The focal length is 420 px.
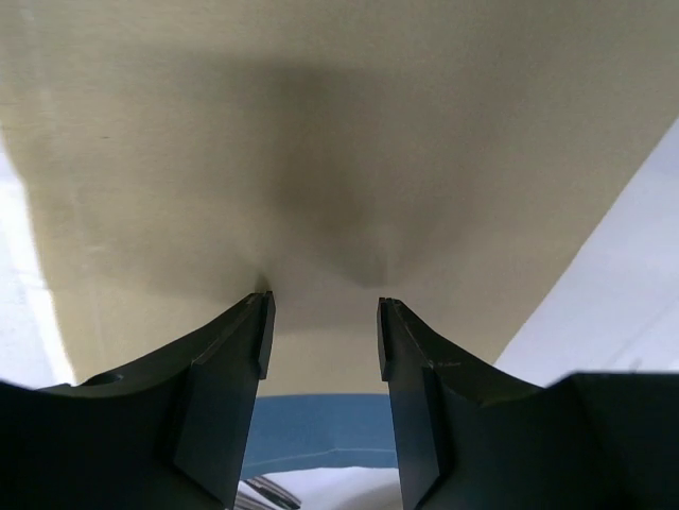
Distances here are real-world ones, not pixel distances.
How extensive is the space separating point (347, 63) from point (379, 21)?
0.012m

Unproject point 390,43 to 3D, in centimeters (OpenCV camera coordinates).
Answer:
(1.2, -5.2, 10.0)

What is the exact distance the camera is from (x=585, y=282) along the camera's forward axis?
6.27 inches

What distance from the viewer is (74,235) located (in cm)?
13.4

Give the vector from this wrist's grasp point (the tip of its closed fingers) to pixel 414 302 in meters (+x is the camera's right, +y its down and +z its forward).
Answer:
(0.035, 0.000, 0.013)

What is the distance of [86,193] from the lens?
0.124 meters

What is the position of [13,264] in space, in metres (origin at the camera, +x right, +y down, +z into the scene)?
(-0.112, 0.002, 0.142)

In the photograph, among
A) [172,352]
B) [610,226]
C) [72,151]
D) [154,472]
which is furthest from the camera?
[610,226]

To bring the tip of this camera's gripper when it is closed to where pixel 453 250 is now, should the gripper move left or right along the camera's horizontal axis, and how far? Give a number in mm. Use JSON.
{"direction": "right", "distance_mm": 46}

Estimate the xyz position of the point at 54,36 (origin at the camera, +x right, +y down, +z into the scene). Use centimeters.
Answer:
(-6.6, -5.2, 9.6)

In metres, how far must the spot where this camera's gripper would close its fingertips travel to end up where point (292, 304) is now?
0.015

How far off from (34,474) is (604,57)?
13.8 centimetres

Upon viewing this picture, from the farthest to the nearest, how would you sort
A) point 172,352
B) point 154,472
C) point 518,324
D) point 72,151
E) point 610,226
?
point 518,324, point 610,226, point 72,151, point 172,352, point 154,472

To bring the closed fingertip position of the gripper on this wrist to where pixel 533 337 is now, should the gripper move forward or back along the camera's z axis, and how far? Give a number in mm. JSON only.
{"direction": "forward", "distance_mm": 32}

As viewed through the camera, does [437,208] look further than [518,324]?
No

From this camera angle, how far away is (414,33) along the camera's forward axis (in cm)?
9.9

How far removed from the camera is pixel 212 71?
0.102m

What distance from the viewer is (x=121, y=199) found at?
0.126 m

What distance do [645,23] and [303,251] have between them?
0.360 feet

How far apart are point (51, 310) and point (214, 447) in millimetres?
107

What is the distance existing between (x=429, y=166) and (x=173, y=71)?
0.073 meters

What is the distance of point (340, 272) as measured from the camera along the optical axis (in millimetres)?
149

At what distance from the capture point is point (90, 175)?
120 mm

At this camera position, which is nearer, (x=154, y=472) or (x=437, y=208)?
(x=154, y=472)

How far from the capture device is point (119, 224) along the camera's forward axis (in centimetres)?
13.2

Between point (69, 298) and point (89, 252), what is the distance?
0.027 m
